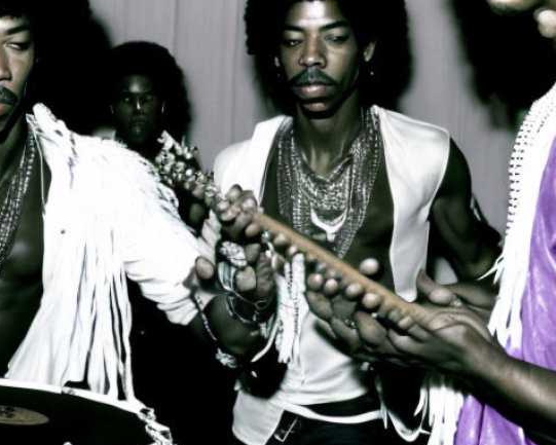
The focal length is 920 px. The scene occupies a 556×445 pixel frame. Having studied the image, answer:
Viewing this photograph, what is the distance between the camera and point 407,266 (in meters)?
3.44

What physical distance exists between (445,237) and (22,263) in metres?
1.60

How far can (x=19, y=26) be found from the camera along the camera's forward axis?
2.86m

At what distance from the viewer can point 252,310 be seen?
95.4 inches

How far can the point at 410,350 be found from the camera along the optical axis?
5.47 ft

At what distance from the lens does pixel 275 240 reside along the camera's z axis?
1.90 meters

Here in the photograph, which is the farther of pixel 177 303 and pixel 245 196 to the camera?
pixel 177 303

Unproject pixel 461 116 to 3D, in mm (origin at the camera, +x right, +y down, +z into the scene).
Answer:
(994, -574, 5023)

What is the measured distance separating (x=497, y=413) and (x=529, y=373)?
1.11 ft

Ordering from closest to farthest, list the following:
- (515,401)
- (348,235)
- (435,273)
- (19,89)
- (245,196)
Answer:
(515,401) < (245,196) < (19,89) < (348,235) < (435,273)

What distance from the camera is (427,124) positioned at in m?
3.59

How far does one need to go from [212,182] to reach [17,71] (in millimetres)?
1173

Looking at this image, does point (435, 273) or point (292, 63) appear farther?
point (435, 273)

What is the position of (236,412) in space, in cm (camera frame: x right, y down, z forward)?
(-14, 66, 327)

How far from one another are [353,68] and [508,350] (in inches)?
73.8

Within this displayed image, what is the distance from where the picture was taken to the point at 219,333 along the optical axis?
2575 mm

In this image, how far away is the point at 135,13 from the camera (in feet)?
17.0

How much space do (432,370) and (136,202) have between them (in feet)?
4.04

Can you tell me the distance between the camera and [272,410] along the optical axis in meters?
3.16

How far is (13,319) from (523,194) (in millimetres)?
1738

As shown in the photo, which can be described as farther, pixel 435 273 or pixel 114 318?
pixel 435 273

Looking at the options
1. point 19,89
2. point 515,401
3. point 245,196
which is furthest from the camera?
point 19,89

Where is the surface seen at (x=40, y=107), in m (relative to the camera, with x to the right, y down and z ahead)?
(-0.81, -0.39, 3.08)
